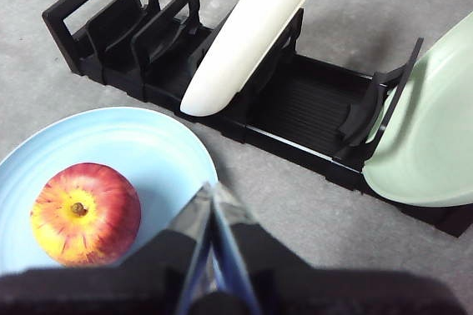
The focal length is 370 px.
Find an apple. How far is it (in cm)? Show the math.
Location: (86, 210)
Opposite edges: (50, 179), (123, 252)
Size in pixels = √((123 - 50)² + (252 - 179)²) = 103 px
Real size ≈ 7.1 cm
Distance from the camera = focal length · real size / size in pixels = 370 · 7.1 / 103 = 25.5 cm
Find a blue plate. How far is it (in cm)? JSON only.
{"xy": [162, 158], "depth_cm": 33.9}
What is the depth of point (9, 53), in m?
0.463
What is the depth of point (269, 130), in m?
0.343
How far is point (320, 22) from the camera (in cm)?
43.7
